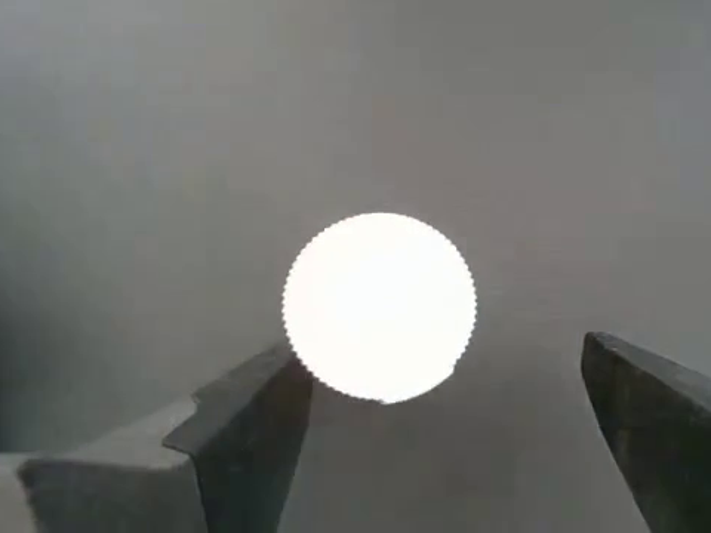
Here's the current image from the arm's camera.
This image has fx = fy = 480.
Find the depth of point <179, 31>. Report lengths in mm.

About 146mm.

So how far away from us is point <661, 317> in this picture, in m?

About 0.127m.

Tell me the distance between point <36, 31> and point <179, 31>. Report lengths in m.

About 0.041m.

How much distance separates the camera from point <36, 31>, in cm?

About 14.7cm.

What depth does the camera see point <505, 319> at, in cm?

About 12.9cm.

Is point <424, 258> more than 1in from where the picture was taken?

Yes.

